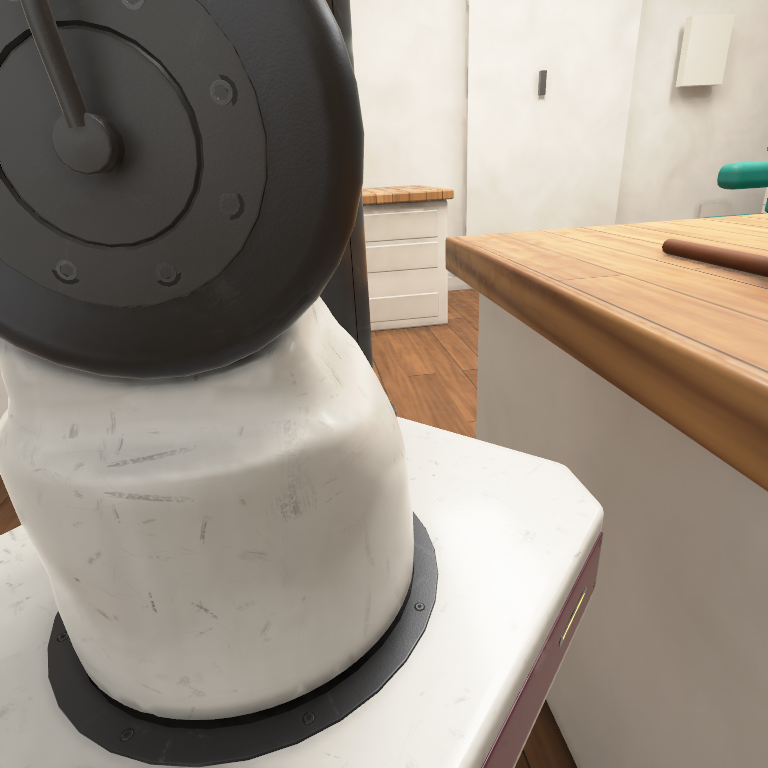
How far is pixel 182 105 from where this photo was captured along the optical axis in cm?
14.1

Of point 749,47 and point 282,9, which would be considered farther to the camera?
point 749,47

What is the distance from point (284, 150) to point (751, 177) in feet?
6.47

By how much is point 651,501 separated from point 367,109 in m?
3.44

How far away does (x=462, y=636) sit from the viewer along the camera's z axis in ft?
0.83

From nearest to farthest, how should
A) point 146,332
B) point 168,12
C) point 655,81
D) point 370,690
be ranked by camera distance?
1. point 168,12
2. point 146,332
3. point 370,690
4. point 655,81

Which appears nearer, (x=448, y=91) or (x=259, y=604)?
(x=259, y=604)

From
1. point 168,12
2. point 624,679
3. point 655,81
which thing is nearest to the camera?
point 168,12

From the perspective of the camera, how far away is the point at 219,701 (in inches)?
8.25

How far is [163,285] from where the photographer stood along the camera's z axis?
160mm

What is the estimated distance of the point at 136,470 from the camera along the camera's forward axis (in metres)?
0.17

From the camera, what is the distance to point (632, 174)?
3.79 metres

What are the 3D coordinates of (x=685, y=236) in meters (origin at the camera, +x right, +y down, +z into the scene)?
(0.529, -0.259, 0.893)

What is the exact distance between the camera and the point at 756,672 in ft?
1.41

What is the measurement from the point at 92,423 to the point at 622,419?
55.3 cm

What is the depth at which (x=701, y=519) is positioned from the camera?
47.5 cm

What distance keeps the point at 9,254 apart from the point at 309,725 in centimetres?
21.0

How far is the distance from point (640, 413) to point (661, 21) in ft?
13.48

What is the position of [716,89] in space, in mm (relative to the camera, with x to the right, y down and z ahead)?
(2382, -2110, 3649)

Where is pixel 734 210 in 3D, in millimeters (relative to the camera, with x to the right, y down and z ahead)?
(2770, -1371, 4025)

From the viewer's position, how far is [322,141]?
14.9 centimetres

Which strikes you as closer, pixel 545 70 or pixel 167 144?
pixel 167 144

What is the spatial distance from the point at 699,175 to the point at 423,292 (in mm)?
2573
